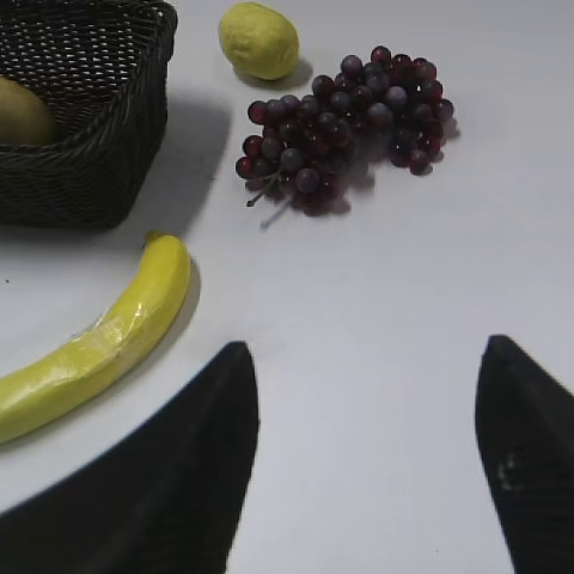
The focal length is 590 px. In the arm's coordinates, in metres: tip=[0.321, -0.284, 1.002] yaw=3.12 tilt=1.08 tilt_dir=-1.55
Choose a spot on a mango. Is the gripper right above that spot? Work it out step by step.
Mango: pixel (13, 110)
Going straight down, the gripper lands: below the image
Error right in the image ≈ -0.259 m
Error up in the image ≈ 0.294 m
Image right, in the arm's axes = (cos(yaw), sin(yaw)) = (cos(3.12), sin(3.12)) = (-1.000, 0.022)
Image up, in the arm's axes = (-sin(yaw), cos(yaw)) = (-0.022, -1.000)
Move = error right × image right + error up × image up = -0.259 × (-1.000, 0.022) + 0.294 × (-0.022, -1.000) = (0.253, -0.300) m
Goal = tip + move = (0.321, -0.284) + (0.253, -0.300) = (0.574, -0.584) m
Distance to move = √(0.253² + (-0.300)²) = 0.392 m
Lined up (within 0.02 m)? 0.392 ≥ 0.02, so no
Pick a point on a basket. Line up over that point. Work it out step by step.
Basket: pixel (98, 168)
Going straight down, the gripper lands: below the image
Error right in the image ≈ -0.178 m
Error up in the image ≈ 0.227 m
Image right, in the arm's axes = (cos(yaw), sin(yaw)) = (cos(3.12), sin(3.12)) = (-1.000, 0.022)
Image up, in the arm's axes = (-sin(yaw), cos(yaw)) = (-0.022, -1.000)
Move = error right × image right + error up × image up = -0.178 × (-1.000, 0.022) + 0.227 × (-0.022, -1.000) = (0.173, -0.231) m
Goal = tip + move = (0.321, -0.284) + (0.173, -0.231) = (0.494, -0.515) m
Distance to move = √(0.173² + (-0.231)²) = 0.289 m
Lined up to begin with (within 0.02 m)? 0.289 ≥ 0.02, so no
